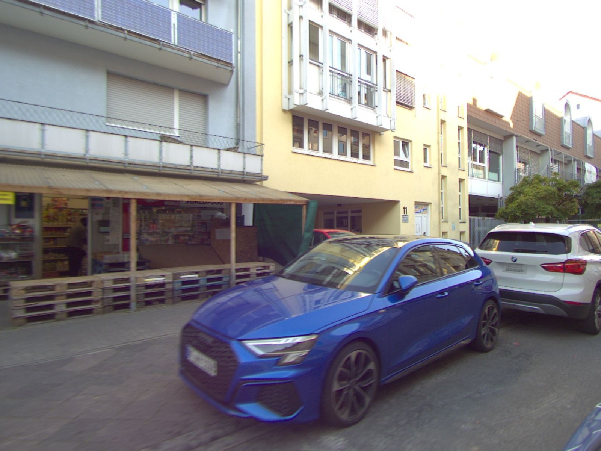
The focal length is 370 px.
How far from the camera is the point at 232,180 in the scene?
11308 millimetres

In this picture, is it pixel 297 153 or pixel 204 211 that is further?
pixel 297 153

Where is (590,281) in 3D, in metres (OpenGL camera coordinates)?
(4.07, -0.75, -5.14)

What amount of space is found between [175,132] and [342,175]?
650 centimetres

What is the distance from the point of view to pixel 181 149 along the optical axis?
9.29 meters

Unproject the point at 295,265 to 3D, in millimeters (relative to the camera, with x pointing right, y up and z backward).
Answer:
(-59, -454, -4478)

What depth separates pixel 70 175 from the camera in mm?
7256

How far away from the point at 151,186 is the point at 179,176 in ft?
9.73

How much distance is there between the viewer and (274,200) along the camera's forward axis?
8.58m

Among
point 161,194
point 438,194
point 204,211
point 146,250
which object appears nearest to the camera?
point 161,194

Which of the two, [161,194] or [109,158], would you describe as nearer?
[161,194]

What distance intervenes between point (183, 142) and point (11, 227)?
175 inches

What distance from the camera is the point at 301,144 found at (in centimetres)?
1311

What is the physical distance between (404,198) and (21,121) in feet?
45.5

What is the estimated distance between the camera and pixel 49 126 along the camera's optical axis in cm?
757

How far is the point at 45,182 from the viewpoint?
19.6 feet

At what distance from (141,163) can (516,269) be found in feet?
25.9

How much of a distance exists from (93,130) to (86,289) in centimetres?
359

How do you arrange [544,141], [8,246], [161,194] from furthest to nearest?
[544,141] > [8,246] > [161,194]

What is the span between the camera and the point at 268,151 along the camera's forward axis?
12.1 meters

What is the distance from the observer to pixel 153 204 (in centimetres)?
1020

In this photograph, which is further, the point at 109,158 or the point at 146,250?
the point at 146,250

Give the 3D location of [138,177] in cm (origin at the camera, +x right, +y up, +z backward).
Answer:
(-370, 106, -862)
